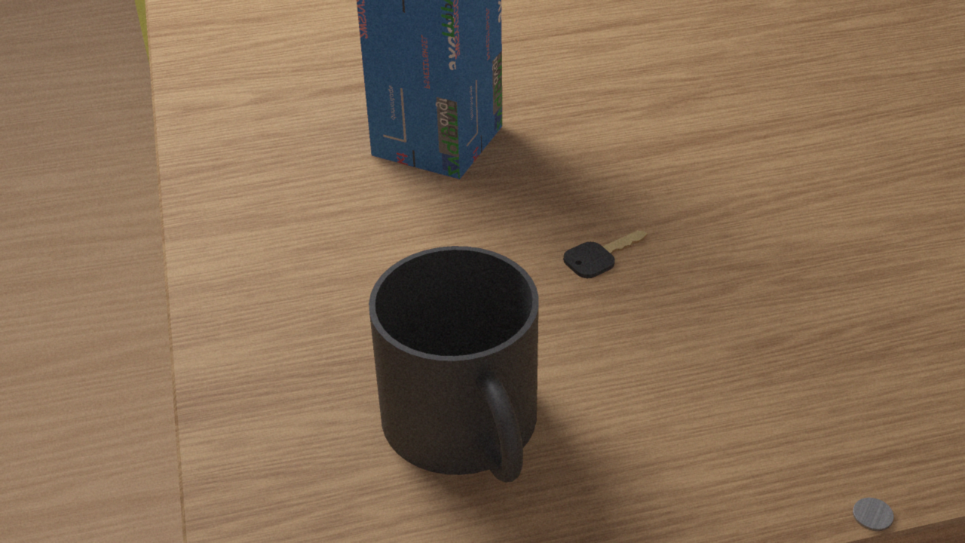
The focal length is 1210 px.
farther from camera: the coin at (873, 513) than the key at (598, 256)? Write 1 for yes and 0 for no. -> 0
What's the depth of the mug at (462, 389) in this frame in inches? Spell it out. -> Twenty-two inches.
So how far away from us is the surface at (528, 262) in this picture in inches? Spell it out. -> Twenty-eight inches.
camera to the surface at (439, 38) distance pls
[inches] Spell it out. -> Twenty-eight inches.
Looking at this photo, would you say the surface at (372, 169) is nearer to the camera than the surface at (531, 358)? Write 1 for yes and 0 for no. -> 0
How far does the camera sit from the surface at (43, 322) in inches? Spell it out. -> Seventy-five inches.
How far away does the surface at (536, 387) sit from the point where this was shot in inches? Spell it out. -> Twenty-four inches.
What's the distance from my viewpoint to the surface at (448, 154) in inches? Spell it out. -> Thirty-one inches.
